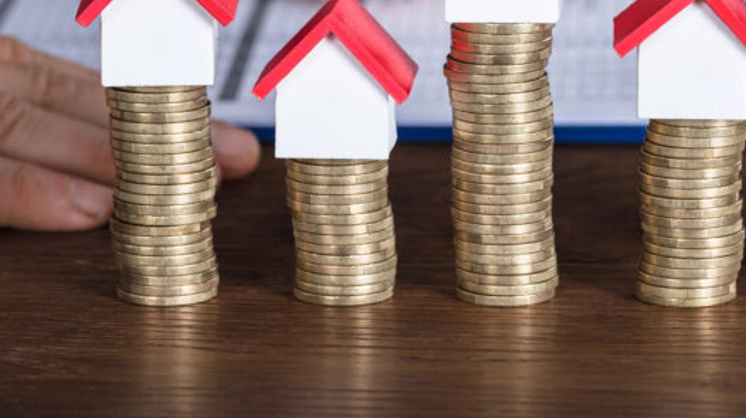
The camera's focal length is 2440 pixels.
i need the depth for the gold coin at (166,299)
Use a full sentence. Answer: The gold coin at (166,299) appears at a camera distance of 21.3 inches.
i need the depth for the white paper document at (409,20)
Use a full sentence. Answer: The white paper document at (409,20) appears at a camera distance of 28.2 inches.
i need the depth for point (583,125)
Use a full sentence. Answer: Point (583,125) appears at a camera distance of 24.5 inches.
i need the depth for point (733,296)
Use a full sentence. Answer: Point (733,296) appears at a camera distance of 21.3 inches.
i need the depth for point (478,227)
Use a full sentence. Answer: Point (478,227) appears at a camera distance of 21.2 inches.
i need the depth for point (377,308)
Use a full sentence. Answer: Point (377,308) appears at a camera distance of 21.2 inches.
